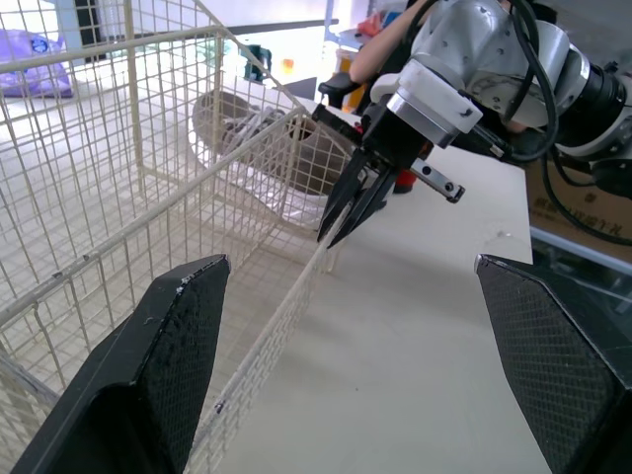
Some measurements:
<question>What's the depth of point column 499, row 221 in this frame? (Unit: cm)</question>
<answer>About 51.7 cm from the camera.</answer>
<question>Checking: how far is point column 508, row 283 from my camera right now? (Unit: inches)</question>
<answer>Approximately 3.4 in.</answer>
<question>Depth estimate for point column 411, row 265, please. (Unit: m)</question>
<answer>Maybe 0.402 m.</answer>
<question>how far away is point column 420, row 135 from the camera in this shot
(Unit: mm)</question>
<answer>I'd estimate 261 mm.</answer>
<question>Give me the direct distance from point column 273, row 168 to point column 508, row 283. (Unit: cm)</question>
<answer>Approximately 30.9 cm.</answer>
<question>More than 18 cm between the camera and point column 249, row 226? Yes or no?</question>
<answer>Yes.</answer>
